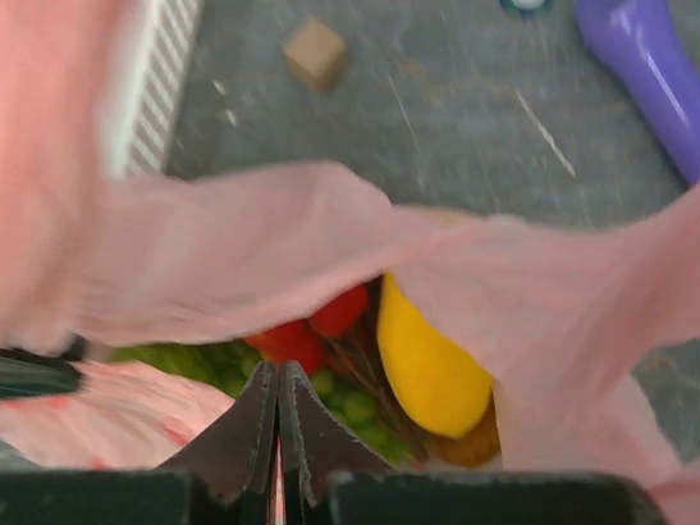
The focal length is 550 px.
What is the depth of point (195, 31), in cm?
40.3
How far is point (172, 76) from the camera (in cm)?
37.3
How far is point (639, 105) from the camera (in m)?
0.357
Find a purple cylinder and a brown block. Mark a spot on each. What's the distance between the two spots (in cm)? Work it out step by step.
Purple cylinder: at (627, 26), depth ≈ 33.6 cm
Brown block: at (315, 50), depth ≈ 36.8 cm
Gap across the image ≈ 19.0 cm
Depth gap = 36.8 - 33.6 = 3.2 cm
Total distance = √(gap across the image² + depth gap²) = √(19.0² + 3.2²) = 19.3 cm
